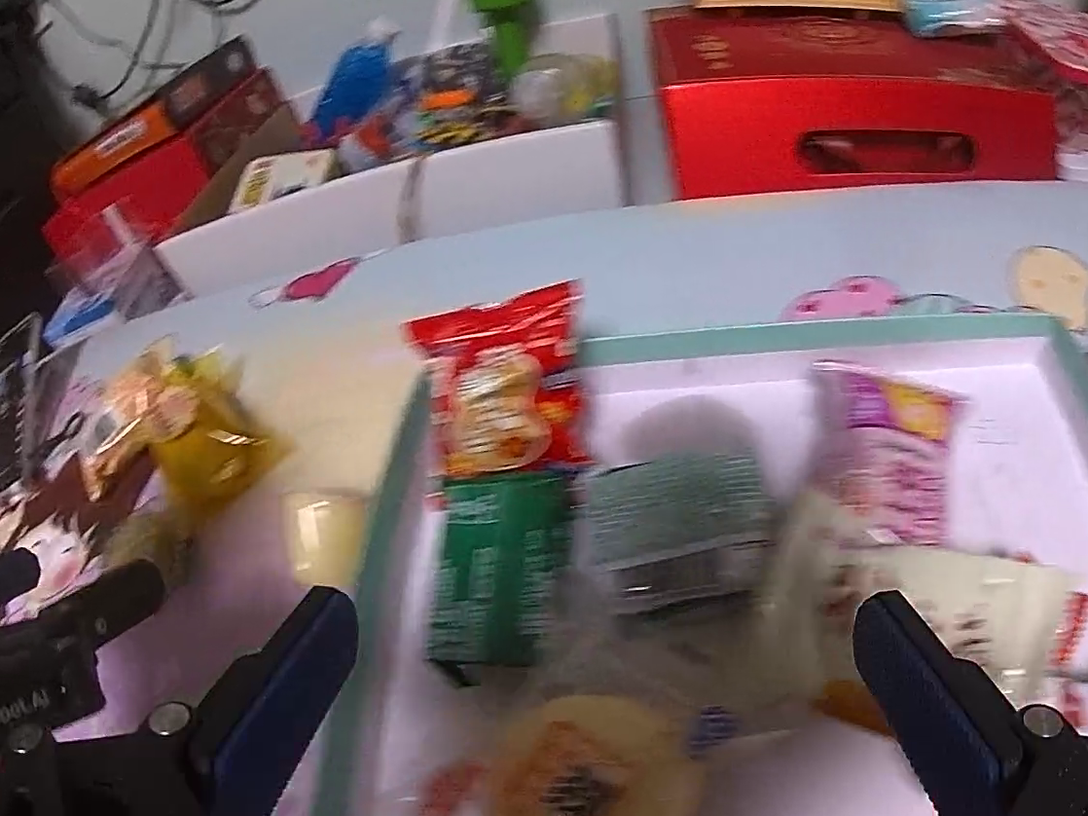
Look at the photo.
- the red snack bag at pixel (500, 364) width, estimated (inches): 2
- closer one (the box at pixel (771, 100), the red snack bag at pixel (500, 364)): red snack bag
